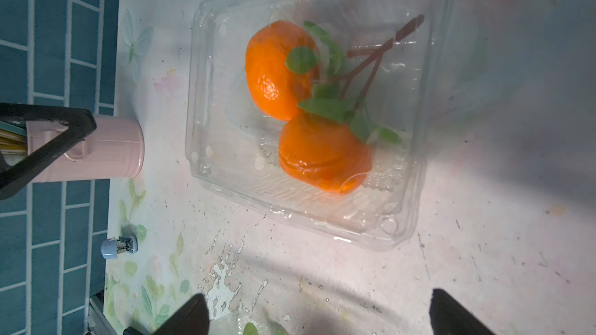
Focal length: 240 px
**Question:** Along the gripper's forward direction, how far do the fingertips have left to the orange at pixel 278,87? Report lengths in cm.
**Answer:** Approx. 9.4 centimetres.

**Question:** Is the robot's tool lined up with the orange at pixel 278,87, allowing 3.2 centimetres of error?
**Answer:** No.

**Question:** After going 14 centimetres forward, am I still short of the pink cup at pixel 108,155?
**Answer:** Yes.

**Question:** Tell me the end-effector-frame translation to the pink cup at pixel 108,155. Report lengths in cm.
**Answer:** 29.4 centimetres to the left, 4.9 centimetres down, 24.2 centimetres forward.

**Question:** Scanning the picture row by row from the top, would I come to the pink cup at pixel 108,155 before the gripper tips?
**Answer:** Yes.

